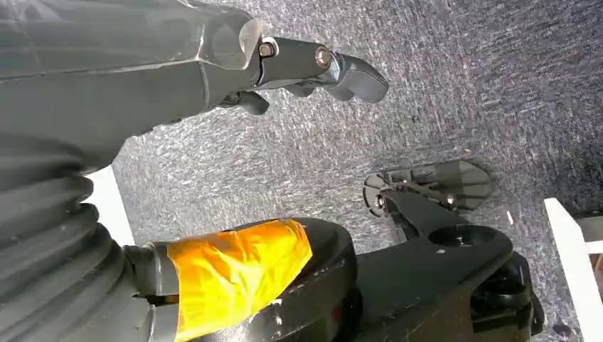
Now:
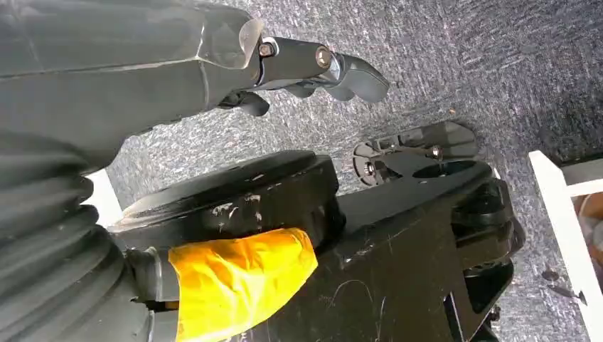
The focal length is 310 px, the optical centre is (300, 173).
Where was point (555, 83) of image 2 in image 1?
[575, 132]
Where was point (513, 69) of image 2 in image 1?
[532, 114]
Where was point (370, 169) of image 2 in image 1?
[381, 202]
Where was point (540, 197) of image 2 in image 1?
[553, 245]
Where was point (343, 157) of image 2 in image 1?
[352, 186]
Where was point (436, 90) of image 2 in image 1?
[452, 127]
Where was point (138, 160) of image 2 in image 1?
[147, 168]
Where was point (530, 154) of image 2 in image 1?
[545, 201]
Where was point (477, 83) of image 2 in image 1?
[494, 124]
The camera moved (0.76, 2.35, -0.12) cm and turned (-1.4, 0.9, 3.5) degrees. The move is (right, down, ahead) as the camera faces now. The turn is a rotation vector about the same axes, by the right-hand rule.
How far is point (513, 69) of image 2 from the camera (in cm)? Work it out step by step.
Match in image 1: (532, 114)
Lens distortion: small
With the camera's turn undone = (532, 114) rotated by (1.4, -0.9, -3.5) degrees = (522, 93)
Disparity in y = 93 − 69 = 24 px
Pixels from centre = 93 − 173 = -80 px
Depth = (focal length × move down − pixels from centre × move ahead) ÷ disparity = (310 × 2.35 − (-80) × (-0.12)) ÷ 24 = (728.5 − 9.6) ÷ 24 = 718.9 ÷ 24 = 30.0 cm
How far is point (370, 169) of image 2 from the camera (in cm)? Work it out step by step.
Match in image 1: (381, 202)
Lens distortion: small
With the camera's turn undone = (381, 202) rotated by (1.4, -0.9, -3.5) degrees = (377, 189)
Disparity in y = 189 − 169 = 20 px
Pixels from centre = 189 − 173 = 16 px
Depth = (focal length × move down − pixels from centre × move ahead) ÷ disparity = (310 × 2.35 − 16 × (-0.12)) ÷ 20 = (728.5 − (-1.92)) ÷ 20 = 730.42 ÷ 20 = 36.5 cm
